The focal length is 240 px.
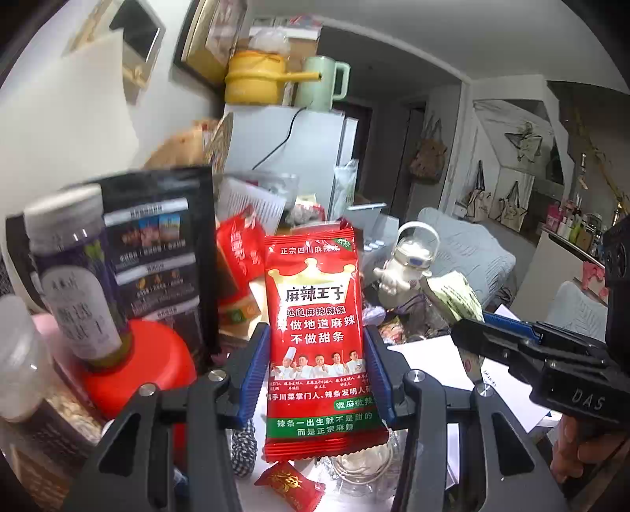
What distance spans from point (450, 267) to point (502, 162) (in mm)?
1943

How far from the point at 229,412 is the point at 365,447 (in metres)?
0.067

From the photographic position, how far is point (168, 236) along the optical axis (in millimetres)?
198

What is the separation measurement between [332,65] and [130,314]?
1016 millimetres

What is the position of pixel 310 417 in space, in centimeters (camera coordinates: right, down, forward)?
(-0.1, 6.8, 9.4)

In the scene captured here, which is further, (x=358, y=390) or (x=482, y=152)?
(x=482, y=152)

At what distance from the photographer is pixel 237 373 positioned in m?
0.079

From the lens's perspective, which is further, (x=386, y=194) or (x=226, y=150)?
(x=386, y=194)

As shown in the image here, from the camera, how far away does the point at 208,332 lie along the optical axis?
276 mm

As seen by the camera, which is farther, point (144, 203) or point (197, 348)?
point (197, 348)

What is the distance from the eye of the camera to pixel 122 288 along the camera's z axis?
170 mm

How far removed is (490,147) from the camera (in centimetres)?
153.9

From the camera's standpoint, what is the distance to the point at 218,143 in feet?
1.535

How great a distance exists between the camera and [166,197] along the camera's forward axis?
0.189m

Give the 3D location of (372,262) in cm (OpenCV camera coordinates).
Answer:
(13.6, -0.9, 54.8)

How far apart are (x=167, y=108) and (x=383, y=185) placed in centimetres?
323.2

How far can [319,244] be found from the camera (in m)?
0.152

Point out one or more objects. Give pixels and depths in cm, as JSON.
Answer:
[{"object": "glossy red snack packet", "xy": [317, 339], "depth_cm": 11.5}]
